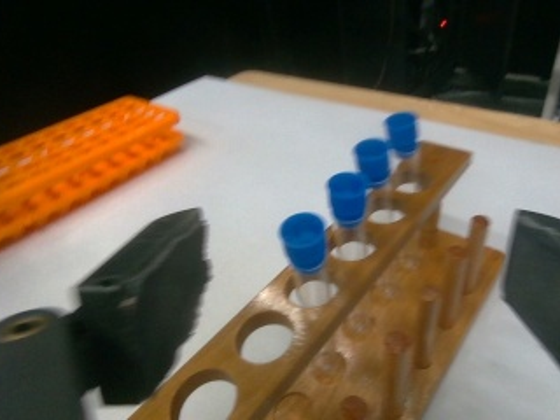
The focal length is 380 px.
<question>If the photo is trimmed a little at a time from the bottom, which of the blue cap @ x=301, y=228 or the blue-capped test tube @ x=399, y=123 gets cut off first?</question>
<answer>the blue cap</answer>
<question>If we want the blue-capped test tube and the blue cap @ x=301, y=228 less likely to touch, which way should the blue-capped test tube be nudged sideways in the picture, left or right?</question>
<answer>right</answer>
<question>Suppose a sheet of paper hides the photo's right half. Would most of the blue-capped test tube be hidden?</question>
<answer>yes</answer>
